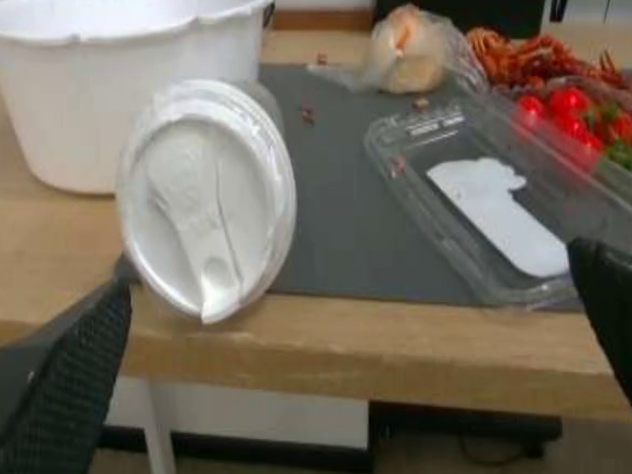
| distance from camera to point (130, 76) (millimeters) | 337 |
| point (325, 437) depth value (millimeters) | 1178 |
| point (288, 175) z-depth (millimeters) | 252 |
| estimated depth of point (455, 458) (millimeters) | 1216 |
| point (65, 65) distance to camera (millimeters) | 328 |
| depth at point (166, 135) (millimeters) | 238 |
